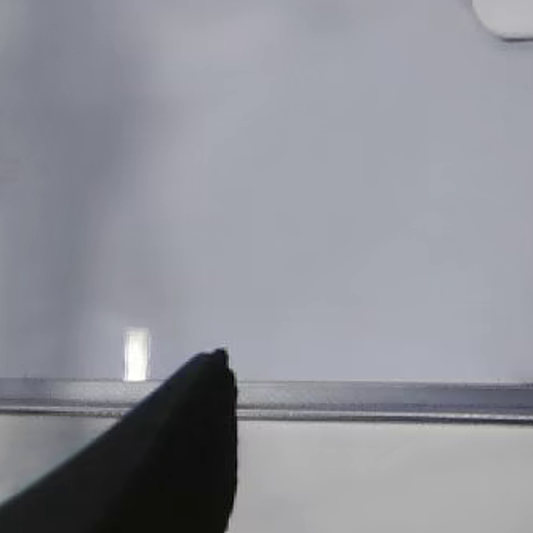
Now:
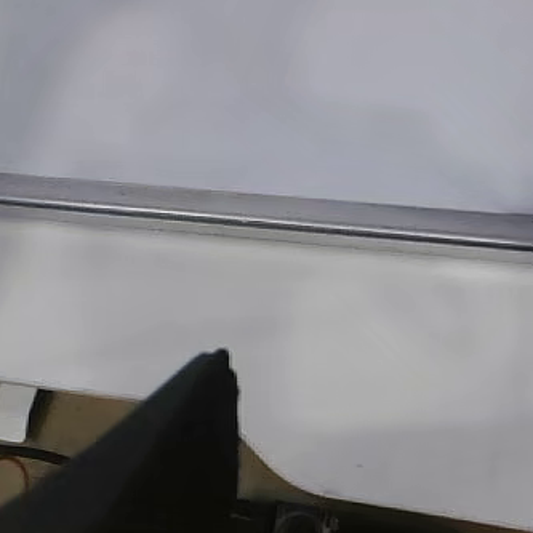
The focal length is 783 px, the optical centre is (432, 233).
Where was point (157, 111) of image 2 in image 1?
[193, 309]
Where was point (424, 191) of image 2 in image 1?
[448, 365]
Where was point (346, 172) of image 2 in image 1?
[375, 353]
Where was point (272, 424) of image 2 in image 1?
out of view
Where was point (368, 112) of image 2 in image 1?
[384, 293]
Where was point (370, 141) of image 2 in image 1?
[391, 321]
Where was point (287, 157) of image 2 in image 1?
[320, 344]
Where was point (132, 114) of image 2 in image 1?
[170, 314]
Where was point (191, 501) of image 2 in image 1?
on the gripper
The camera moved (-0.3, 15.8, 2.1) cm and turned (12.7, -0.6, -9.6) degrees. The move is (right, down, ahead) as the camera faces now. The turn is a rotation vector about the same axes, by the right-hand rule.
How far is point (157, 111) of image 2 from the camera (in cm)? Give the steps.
In image 1: (193, 309)
Lens distortion: small
Without the rotation = (193, 309) rotated by (-12.7, 0.6, 9.6) degrees = (168, 447)
Shift in y = 447 - 111 = 336 px
Pixels from centre = 447 - 233 = 214 px
Depth = (focal length · move down - pixels from centre · move ahead) / shift = (783 · 15.8 - 214 · 2.1) / 336 = (12371.4 - 449.4) / 336 = 11922 / 336 = 35.5 cm
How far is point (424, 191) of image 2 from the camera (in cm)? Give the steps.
In image 1: (448, 365)
Lens distortion: small
Without the rotation = (448, 365) rotated by (-12.7, 0.6, 9.6) degrees = (419, 554)
Shift in y = 554 - 191 = 363 px
Pixels from centre = 554 - 233 = 321 px
Depth = (focal length · move down - pixels from centre · move ahead) / shift = (783 · 15.8 - 321 · 2.1) / 363 = (12371.4 - 674.1) / 363 = 11697.3 / 363 = 32.2 cm
